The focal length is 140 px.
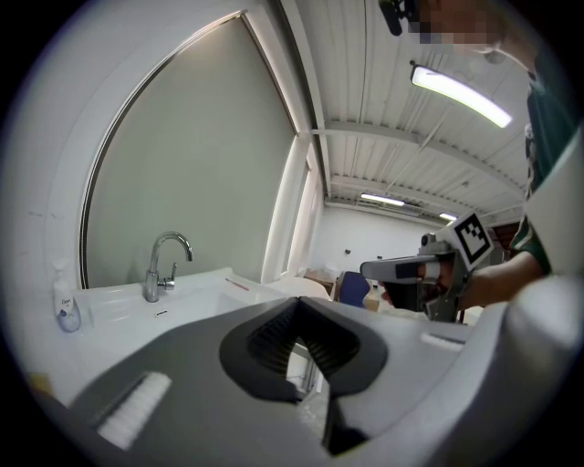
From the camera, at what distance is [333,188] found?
3650 mm

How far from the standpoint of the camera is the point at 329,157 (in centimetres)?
257.2

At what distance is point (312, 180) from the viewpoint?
8.688 feet

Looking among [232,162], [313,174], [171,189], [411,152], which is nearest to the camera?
[171,189]

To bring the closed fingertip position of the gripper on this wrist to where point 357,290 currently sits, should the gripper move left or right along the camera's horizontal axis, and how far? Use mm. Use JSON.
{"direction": "right", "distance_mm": 824}

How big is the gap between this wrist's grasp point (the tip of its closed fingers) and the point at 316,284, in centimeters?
189.3

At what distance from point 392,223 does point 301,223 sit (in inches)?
118.47

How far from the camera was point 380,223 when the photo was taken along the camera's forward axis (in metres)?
3.72

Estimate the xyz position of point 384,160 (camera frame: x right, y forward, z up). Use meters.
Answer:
(1.707, 2.159, 1.365)

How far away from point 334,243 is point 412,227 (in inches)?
101.16

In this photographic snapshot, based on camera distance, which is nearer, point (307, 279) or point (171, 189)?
point (171, 189)

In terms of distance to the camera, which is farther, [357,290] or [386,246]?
[386,246]

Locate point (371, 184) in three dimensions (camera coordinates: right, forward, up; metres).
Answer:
(1.866, 2.967, 1.165)

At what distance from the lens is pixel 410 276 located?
0.14 m

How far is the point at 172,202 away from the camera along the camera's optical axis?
51.7 centimetres

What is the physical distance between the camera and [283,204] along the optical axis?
5.431ft

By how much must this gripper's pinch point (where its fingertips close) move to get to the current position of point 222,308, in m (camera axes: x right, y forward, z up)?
(-0.345, 0.443, -0.302)

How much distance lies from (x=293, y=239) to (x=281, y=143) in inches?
65.61

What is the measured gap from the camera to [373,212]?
378.2 centimetres

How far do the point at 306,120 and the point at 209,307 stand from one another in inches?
81.40

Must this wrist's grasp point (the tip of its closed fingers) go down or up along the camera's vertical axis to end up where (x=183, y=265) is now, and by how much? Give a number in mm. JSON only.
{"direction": "down", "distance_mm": 129}

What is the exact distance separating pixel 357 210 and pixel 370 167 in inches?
62.39

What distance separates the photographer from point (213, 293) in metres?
0.57

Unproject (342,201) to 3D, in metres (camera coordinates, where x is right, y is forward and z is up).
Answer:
(1.446, 3.943, 0.954)

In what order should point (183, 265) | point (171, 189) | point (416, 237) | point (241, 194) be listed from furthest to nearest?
1. point (416, 237)
2. point (241, 194)
3. point (183, 265)
4. point (171, 189)

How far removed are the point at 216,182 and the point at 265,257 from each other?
1.07 metres

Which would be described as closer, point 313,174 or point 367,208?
point 313,174
